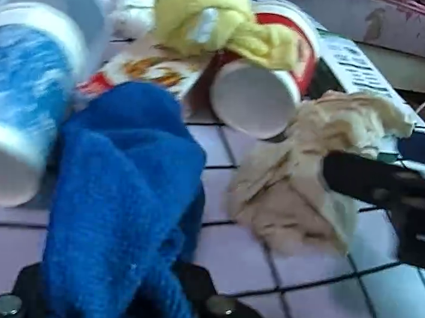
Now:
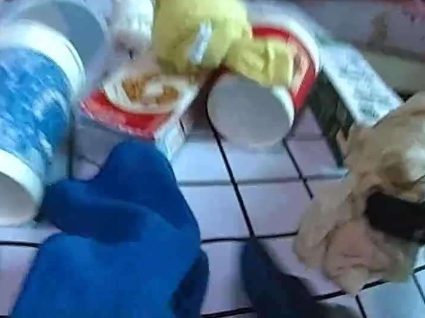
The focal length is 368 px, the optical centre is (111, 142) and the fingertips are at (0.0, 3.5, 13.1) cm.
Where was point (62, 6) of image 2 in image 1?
out of view
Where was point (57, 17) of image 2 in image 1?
[58, 0]
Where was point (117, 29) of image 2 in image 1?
[115, 17]
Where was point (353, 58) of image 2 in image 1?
[351, 49]
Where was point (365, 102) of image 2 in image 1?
[366, 88]
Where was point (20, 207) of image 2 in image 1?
[19, 186]
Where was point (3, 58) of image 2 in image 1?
[3, 37]
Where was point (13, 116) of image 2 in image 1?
[14, 92]
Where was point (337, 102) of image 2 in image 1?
[337, 88]
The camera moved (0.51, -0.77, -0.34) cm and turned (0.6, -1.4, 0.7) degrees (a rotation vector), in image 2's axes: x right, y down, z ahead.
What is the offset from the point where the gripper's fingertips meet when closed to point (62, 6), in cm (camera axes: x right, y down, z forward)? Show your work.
In image 1: out of view, so can't triangulate
Depth ≈ 20.8 cm
Right of the camera ≈ -2.9 cm
Down from the camera ≈ -8.1 cm
Offset = (right, down, depth) − fingertips = (-2.9, -8.1, 20.8) − (0.0, 3.5, 13.1) = (-2.9, -11.6, 7.7) cm
Is that point where the fingertips would close? no
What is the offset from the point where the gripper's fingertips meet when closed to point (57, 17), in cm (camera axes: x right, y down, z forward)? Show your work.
In image 1: (58, 0)
Lens distortion: too large to triangulate
Depth ≈ 20.7 cm
Right of the camera ≈ -3.2 cm
Down from the camera ≈ -7.4 cm
Offset = (right, down, depth) − fingertips = (-3.2, -7.4, 20.7) − (0.0, 3.5, 13.1) = (-3.2, -10.9, 7.6) cm
Is that point where the fingertips would close? no
